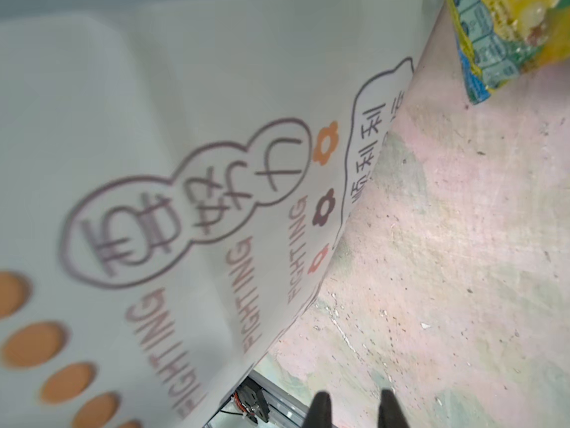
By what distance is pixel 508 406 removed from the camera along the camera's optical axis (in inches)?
6.68

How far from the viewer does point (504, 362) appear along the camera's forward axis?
159 mm

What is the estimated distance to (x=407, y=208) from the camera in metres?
0.167

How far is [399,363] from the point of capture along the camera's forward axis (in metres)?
0.227

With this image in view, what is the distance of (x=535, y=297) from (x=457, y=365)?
73 mm

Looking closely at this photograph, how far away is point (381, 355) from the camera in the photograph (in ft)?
0.787

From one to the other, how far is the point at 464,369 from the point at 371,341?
71 millimetres

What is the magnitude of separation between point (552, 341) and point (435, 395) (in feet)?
0.335

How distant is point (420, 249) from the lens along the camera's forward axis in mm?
171

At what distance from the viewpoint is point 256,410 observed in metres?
0.495

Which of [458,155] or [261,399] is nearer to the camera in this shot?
[458,155]

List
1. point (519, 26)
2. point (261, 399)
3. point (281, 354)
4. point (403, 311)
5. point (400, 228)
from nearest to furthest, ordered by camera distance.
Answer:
1. point (519, 26)
2. point (400, 228)
3. point (403, 311)
4. point (281, 354)
5. point (261, 399)

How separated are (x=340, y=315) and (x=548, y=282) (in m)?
0.156

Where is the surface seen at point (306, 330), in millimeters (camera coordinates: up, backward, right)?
(-101, -309, 23)

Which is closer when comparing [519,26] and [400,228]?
[519,26]

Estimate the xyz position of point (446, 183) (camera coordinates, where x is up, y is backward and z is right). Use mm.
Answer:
(13, -144, 75)

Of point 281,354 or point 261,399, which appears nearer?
point 281,354

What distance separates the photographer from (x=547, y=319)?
132 mm

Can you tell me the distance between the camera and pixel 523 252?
12.9cm

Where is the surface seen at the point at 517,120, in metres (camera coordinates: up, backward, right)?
(0.033, -0.112, 0.087)

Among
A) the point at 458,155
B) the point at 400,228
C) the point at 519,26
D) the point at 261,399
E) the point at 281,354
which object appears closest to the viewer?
the point at 519,26

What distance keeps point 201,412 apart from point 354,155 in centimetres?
8.5

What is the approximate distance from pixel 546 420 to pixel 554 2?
0.622 ft
